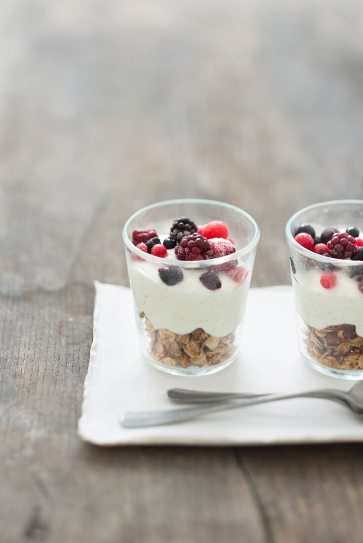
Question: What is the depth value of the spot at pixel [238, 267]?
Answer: Around 52.9 centimeters

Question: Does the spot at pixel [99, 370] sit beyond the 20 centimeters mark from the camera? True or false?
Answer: True

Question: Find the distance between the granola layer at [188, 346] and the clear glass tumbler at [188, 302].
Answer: Around 3.1 centimeters

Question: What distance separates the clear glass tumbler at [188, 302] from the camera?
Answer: Around 52.1 centimeters

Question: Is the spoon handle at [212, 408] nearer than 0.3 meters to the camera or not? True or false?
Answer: False

